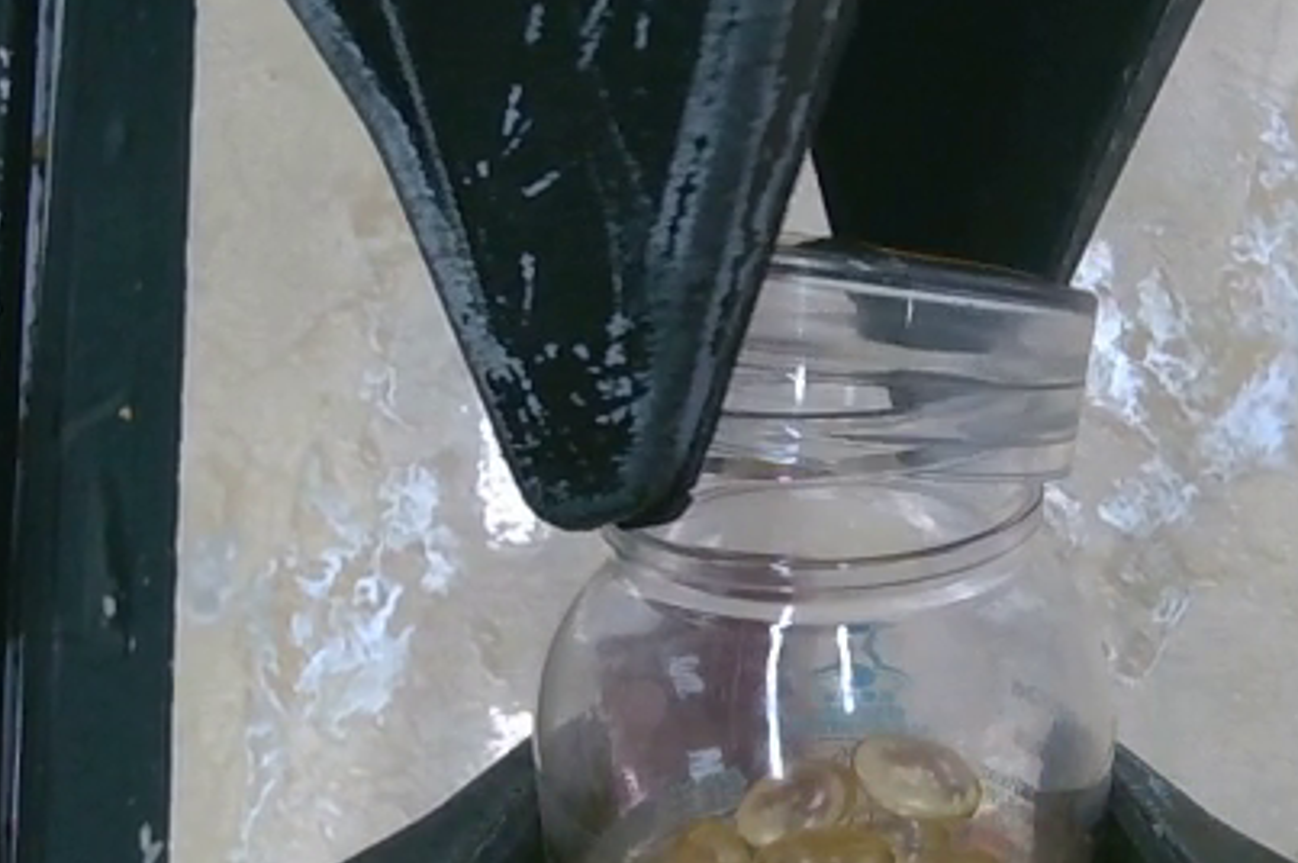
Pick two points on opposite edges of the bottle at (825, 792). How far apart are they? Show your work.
True size ≈ 4.8 cm
Edge pixels: (543, 796), (1106, 789)
Size in pixels = √((1106 − 543)² + (796 − 789)²) = 563 px
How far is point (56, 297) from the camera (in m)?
0.285
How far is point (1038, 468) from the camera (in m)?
0.093
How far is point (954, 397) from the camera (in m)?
0.087
